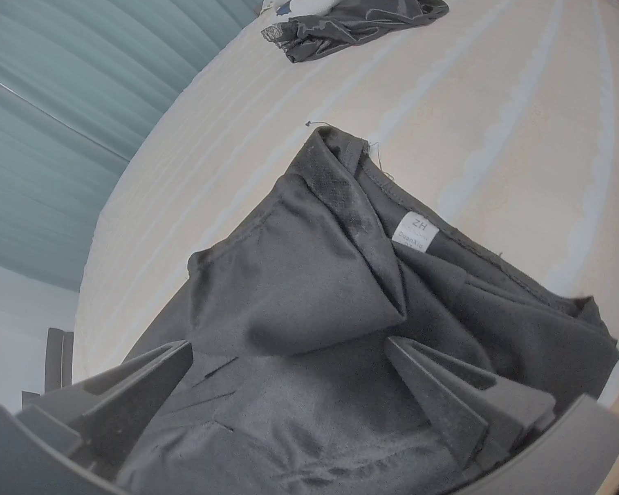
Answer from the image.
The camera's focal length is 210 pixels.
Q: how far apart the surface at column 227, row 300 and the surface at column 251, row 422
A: approx. 9.0 cm
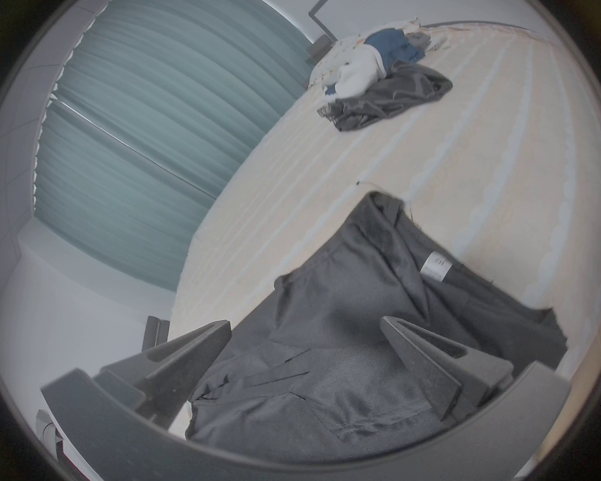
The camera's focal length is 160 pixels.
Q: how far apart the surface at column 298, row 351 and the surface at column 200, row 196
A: approx. 167.7 cm
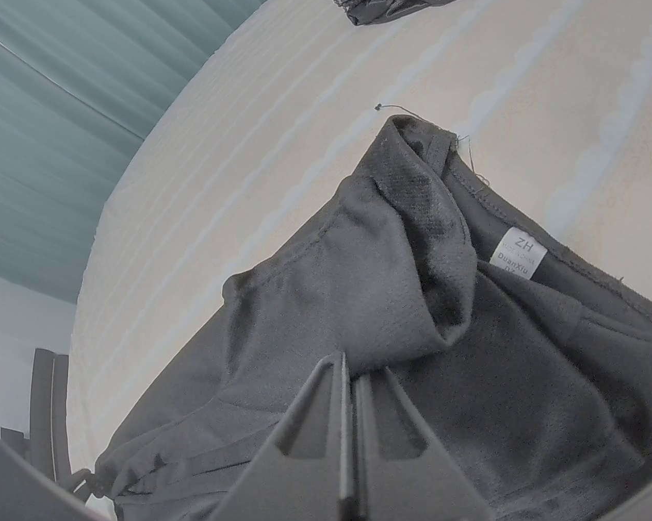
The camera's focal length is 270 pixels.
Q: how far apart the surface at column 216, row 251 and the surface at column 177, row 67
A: approx. 140.6 cm
